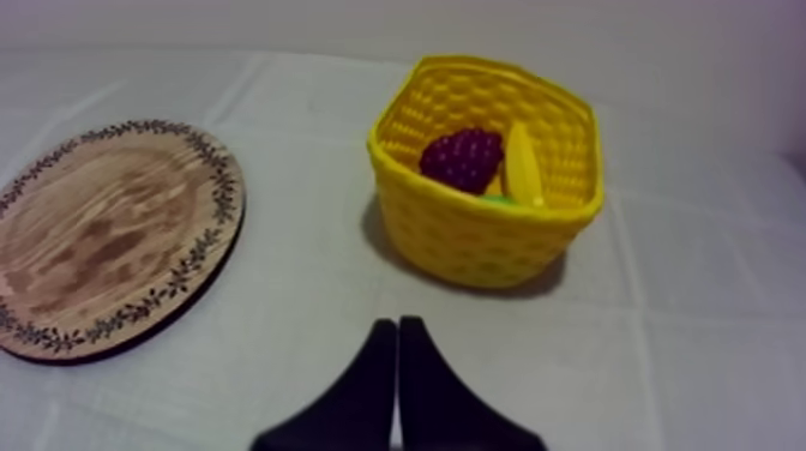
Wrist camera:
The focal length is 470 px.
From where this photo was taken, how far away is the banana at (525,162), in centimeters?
approx. 44.1 cm
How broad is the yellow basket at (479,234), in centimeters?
approx. 17.5 cm
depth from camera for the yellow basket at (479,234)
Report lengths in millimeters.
approx. 311 mm
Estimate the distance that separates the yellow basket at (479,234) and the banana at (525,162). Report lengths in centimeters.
approx. 16.0 cm
